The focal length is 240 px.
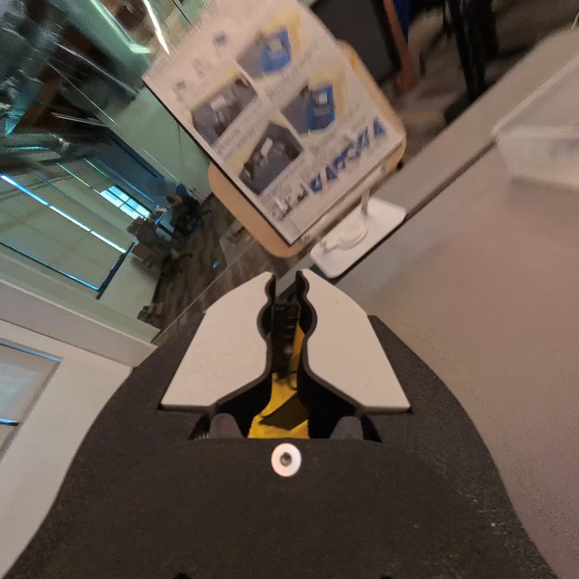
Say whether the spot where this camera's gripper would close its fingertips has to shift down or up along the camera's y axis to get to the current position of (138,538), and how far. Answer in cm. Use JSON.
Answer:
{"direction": "down", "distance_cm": 4.9}

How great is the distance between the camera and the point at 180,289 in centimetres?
385.8

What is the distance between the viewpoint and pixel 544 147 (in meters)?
0.339

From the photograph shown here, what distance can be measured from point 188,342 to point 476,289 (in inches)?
16.63

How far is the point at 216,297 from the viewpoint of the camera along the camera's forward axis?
278.1 centimetres

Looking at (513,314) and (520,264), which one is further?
(520,264)

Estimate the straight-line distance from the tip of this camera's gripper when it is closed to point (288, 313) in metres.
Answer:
0.275

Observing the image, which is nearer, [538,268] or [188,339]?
[188,339]

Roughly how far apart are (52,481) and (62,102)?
19.777ft

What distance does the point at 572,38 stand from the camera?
532mm

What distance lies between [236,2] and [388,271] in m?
0.558

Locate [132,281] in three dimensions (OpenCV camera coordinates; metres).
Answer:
(-2.817, -0.138, 4.368)

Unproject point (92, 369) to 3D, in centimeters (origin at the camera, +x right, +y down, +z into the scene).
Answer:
(-221.2, 90.2, 272.7)

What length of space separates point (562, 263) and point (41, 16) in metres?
4.815

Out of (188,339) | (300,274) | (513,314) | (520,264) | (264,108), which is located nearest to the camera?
(188,339)

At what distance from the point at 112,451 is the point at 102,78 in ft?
23.252

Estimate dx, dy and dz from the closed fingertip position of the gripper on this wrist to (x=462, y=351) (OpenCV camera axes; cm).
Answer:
(23.6, 9.3, 18.6)

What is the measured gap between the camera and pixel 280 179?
46.2 cm

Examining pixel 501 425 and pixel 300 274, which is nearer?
pixel 300 274

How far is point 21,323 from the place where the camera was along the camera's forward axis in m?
2.470

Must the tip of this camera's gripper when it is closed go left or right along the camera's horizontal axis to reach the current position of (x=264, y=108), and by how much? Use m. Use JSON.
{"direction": "left", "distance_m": 0.044}

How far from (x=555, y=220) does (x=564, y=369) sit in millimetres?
223

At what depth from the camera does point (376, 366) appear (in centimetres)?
7.4

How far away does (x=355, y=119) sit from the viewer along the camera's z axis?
43.9cm

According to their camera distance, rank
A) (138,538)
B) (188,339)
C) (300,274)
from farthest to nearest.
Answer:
(300,274) > (188,339) > (138,538)

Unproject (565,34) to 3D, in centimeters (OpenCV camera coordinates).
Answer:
(62.7, -57.9, 55.1)

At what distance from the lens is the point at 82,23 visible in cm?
296.4
